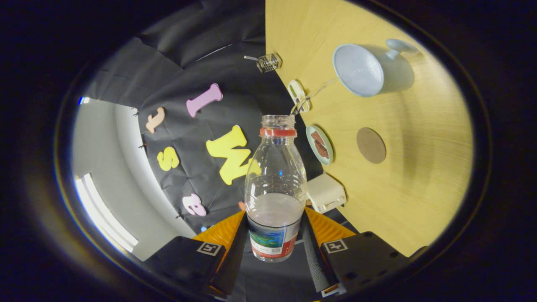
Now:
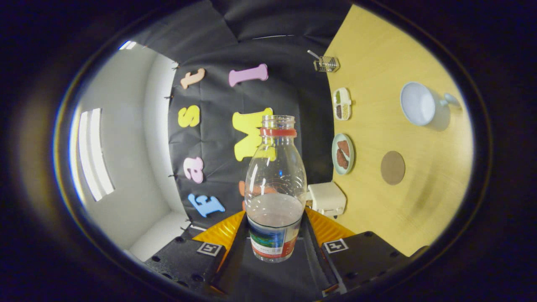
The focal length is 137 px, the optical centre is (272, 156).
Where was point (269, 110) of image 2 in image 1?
[236, 127]
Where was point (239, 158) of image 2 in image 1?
[228, 182]
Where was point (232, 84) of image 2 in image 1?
[193, 114]
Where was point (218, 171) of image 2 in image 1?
[215, 200]
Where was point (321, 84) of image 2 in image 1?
[275, 83]
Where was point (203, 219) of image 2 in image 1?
hidden
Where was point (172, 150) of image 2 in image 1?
[168, 194]
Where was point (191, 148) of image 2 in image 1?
[183, 187]
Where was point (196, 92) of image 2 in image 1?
[164, 133]
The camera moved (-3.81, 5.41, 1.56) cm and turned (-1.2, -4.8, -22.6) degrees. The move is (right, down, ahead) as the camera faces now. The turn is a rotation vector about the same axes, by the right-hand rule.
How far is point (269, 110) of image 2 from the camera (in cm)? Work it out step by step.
Match in image 1: (236, 127)
Lens distortion: too large to triangulate
Estimated depth ≈ 86.8 cm
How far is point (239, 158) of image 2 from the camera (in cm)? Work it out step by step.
Match in image 1: (228, 182)
Lens distortion: small
Without the rotation = (228, 182) rotated by (1.2, 4.8, 22.6) degrees = (234, 162)
Disparity in x = 234 − 239 = -5 px, too small to triangulate
Estimated depth ≈ 96.7 cm
